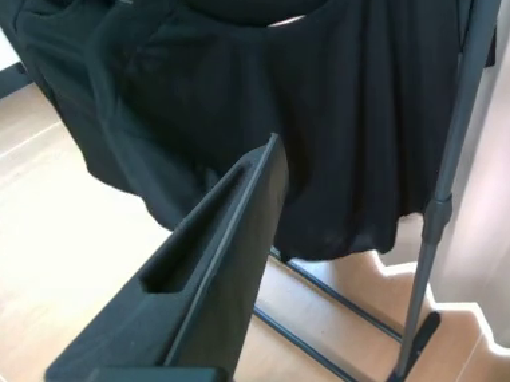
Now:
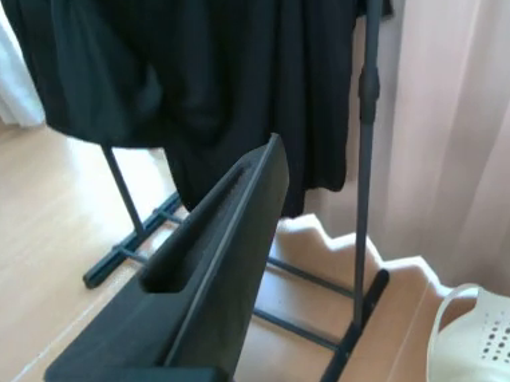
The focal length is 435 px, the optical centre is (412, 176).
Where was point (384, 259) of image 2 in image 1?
[437, 299]
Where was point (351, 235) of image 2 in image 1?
[406, 265]
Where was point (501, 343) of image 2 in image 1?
out of view
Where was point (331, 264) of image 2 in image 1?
[379, 295]
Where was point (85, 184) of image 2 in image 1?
hidden
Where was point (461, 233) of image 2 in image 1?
out of view
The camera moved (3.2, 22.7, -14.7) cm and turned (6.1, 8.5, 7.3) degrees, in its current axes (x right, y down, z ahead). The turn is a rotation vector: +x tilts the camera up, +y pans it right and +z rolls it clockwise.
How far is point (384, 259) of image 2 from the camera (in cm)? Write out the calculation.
Match in image 1: (437, 299)
Lens distortion: small
Corrected for the turn = (437, 299) rotated by (-6.1, -8.5, -7.3) degrees = (391, 350)
Shift in y = 350 - 259 = 91 px
Pixels from centre = 350 - 176 = 174 px
Depth = (focal length * move down - pixels from centre * move ahead) / shift = (435 * 22.7 - 174 * (-14.7)) / 91 = (9874.5 - (-2557.8)) / 91 = 12432.3 / 91 = 136.6 cm
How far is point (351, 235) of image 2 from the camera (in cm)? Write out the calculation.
Match in image 1: (406, 265)
Lens distortion: small
Corrected for the turn = (406, 265) rotated by (-6.1, -8.5, -7.3) degrees = (355, 320)
Shift in y = 320 - 235 = 85 px
Pixels from centre = 320 - 176 = 144 px
Depth = (focal length * move down - pixels from centre * move ahead) / shift = (435 * 22.7 - 144 * (-14.7)) / 85 = (9874.5 - (-2116.8)) / 85 = 11991.3 / 85 = 141.1 cm
